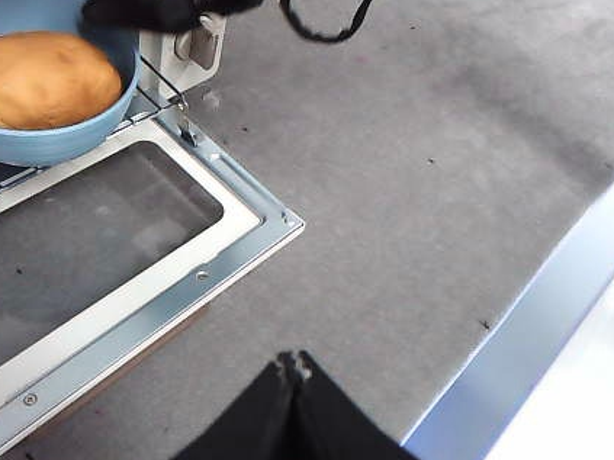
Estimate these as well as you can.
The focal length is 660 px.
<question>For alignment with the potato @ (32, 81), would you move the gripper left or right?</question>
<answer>The potato @ (32, 81)? left.</answer>
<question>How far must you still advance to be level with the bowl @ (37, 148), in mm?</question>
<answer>Close to 256 mm.</answer>
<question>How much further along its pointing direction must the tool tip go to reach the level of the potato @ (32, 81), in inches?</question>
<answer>10.8 in more.</answer>
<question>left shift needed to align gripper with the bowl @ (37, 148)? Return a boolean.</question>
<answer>True</answer>
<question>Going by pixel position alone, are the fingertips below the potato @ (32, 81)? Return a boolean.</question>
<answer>True.</answer>
